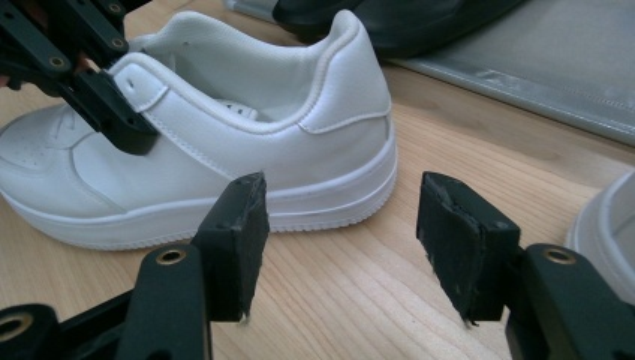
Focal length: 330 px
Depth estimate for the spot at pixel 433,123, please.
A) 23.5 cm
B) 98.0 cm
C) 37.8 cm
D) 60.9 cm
A) 23.5 cm
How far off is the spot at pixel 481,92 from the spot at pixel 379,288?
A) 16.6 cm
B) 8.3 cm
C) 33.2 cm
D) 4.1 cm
A) 16.6 cm
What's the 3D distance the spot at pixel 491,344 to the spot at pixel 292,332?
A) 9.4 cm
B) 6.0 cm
A) 9.4 cm
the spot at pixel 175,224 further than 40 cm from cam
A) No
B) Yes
A) No
